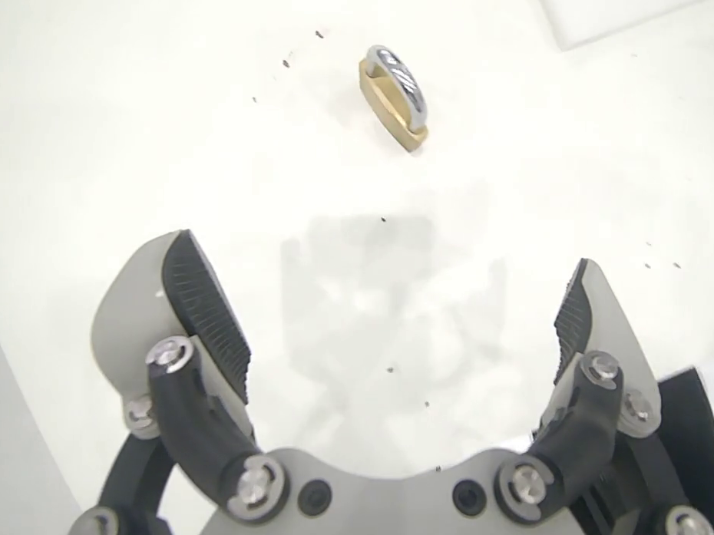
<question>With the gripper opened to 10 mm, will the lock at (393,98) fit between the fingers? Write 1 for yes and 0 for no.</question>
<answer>0</answer>
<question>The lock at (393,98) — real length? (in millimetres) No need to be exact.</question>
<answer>~50 mm</answer>
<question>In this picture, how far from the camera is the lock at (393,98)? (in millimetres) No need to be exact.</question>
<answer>~178 mm</answer>
